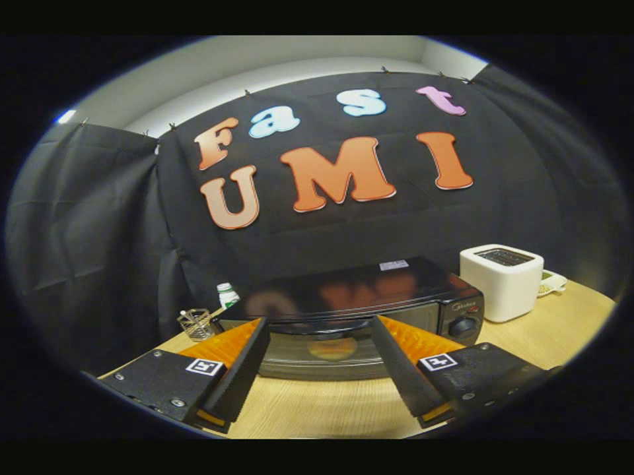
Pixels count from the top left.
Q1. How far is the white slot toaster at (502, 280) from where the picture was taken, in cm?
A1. About 29.1 centimetres

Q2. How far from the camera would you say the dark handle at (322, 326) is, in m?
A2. About 0.230 metres

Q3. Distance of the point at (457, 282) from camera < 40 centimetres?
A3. Yes

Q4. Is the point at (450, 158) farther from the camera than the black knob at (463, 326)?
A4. Yes

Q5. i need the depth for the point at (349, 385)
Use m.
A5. About 0.250 metres

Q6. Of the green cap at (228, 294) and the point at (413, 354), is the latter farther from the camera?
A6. No

